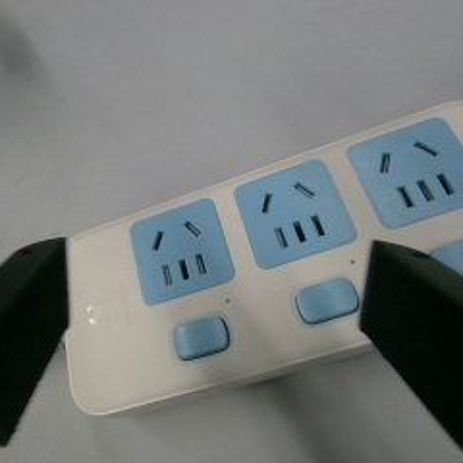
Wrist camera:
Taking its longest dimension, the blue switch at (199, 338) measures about 1.9 cm.
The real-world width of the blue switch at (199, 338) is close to 1.2 cm.
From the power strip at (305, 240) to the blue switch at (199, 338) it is 4.9 cm.
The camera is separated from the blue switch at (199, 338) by 13.9 cm.
